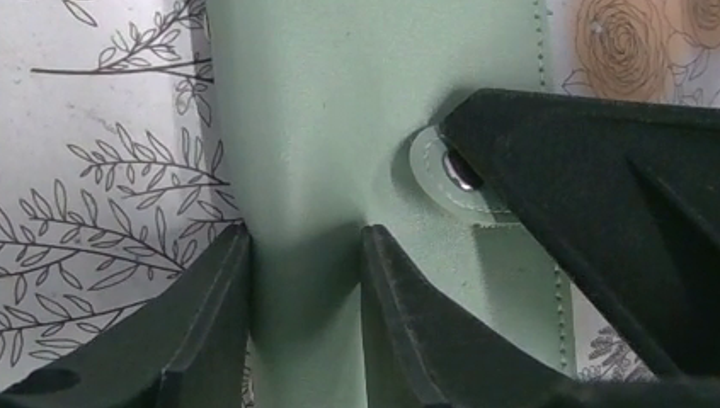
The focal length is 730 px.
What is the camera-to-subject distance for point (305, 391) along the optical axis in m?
0.148

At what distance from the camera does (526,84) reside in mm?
164

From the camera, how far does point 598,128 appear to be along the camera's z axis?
0.142 meters

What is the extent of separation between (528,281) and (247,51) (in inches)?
3.20

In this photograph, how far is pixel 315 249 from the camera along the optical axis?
0.144m

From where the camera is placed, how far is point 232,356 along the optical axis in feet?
0.378

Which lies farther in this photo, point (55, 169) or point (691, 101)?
point (691, 101)

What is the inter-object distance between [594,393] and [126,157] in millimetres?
117

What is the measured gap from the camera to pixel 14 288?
130 mm

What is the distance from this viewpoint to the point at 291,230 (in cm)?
14.1

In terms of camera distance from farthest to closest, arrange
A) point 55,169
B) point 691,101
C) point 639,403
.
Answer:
point 691,101
point 55,169
point 639,403

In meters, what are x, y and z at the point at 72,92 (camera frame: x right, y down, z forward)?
(-0.054, -0.021, 0.132)

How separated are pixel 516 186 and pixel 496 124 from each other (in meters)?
0.013

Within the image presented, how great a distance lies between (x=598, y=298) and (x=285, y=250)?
0.059 metres

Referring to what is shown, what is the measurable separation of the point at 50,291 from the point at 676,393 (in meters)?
0.121

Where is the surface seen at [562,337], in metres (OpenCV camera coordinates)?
(0.046, 0.030, 0.174)

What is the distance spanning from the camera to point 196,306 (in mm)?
98

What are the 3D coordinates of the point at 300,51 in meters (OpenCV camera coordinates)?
(-0.011, -0.029, 0.137)

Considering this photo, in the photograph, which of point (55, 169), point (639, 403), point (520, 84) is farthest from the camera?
point (520, 84)

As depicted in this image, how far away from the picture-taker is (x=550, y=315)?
17.1 centimetres

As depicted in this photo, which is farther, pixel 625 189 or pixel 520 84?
pixel 520 84

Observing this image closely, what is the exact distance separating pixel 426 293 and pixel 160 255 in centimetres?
6.1

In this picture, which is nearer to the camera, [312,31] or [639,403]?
[639,403]
